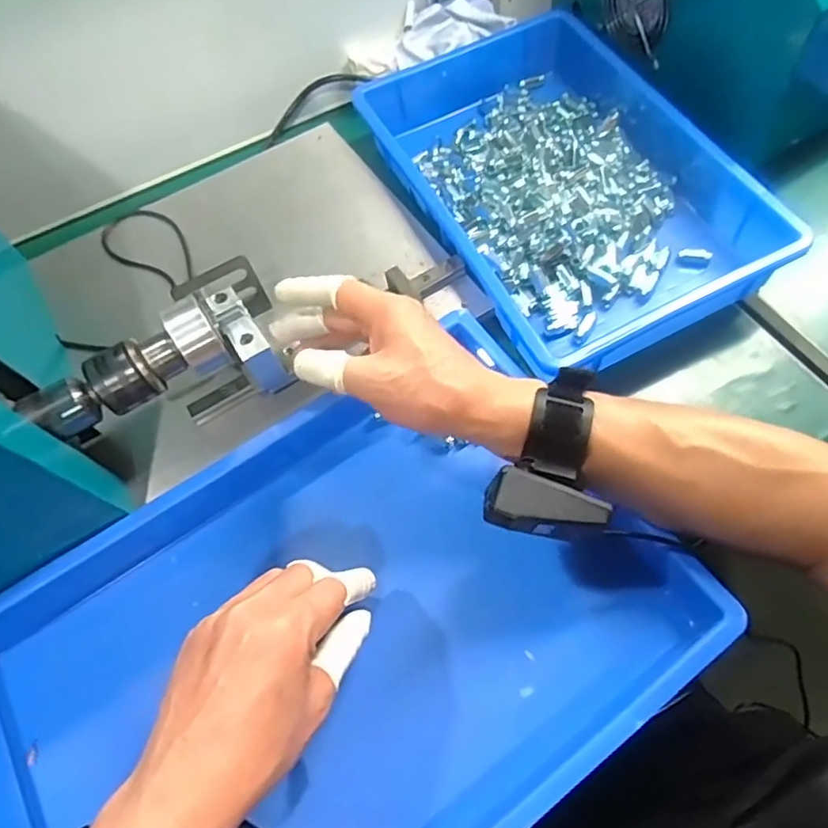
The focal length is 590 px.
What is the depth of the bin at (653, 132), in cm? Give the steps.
Endpoints: (492, 36), (692, 325)
Actual size ≈ 32.2 cm
Apparent size = √((692 - 492)² + (325 - 36)²) = 351 px
Depth = focal length · actual size / apparent size = 590 · 32.2 / 351 = 54.1 cm
